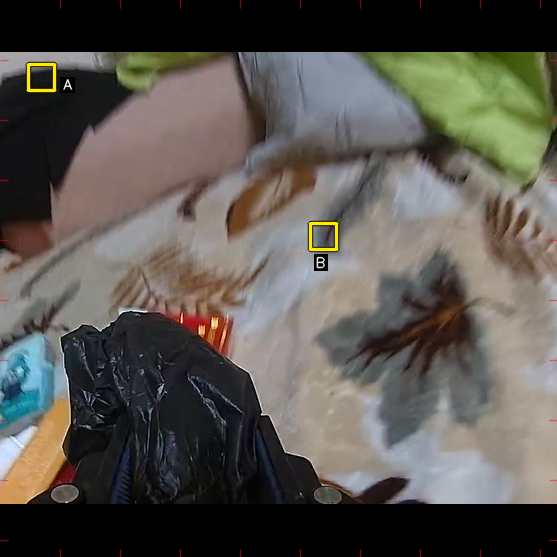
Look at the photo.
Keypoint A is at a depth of 0.559 m.
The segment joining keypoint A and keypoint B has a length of 0.665 m.
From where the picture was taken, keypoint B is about 0.344 m away.
